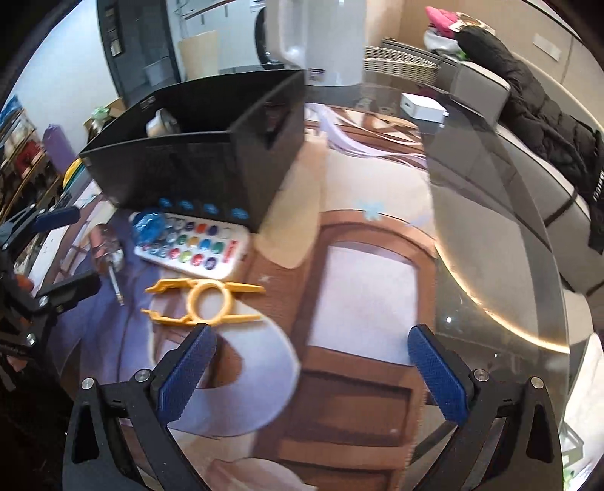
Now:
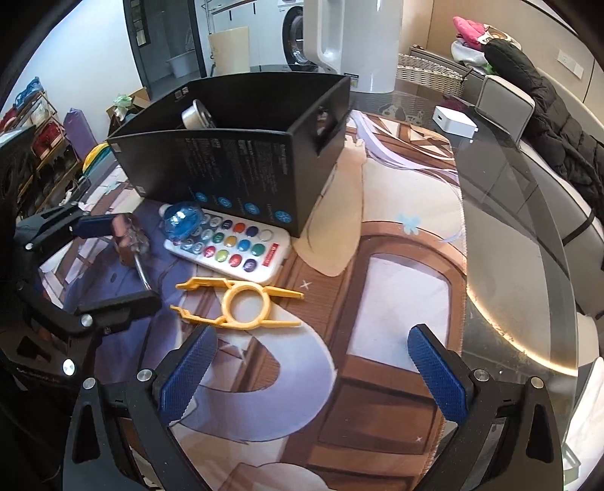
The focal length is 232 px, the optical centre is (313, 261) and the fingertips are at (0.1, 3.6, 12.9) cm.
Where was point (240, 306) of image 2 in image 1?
[204, 304]
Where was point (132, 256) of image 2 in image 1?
[107, 266]
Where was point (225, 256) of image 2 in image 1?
[188, 257]
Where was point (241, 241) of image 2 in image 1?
[203, 241]
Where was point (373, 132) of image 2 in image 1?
[336, 123]
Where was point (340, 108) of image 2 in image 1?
[295, 103]
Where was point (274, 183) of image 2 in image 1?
[224, 182]
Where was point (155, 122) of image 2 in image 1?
[123, 133]
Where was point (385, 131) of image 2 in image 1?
[350, 122]
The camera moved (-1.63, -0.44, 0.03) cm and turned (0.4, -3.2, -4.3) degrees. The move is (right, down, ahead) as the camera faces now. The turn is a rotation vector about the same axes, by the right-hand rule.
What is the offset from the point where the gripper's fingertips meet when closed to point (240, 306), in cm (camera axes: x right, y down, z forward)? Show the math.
Same point in image 1: (204, 304)
Lens distortion: too large to triangulate
Depth ≈ 12.3 cm
Right of the camera ≈ -4.0 cm
Down from the camera ≈ 2.5 cm
From the fingertips = (right, down, depth) - fingertips = (-4.0, 2.5, 12.3) - (0.1, 3.6, 12.9) = (-4.1, -1.1, -0.6) cm
Between the fingers? maybe
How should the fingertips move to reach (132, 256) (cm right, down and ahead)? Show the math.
Same point in image 1: (107, 266)
Lens distortion: too large to triangulate
Depth ≈ 12.2 cm
Right of the camera ≈ -12.2 cm
Down from the camera ≈ -0.4 cm
From the fingertips = (right, down, depth) - fingertips = (-12.2, -0.4, 12.2) - (0.1, 3.6, 12.9) = (-12.3, -4.0, -0.7) cm
Between the fingers? no
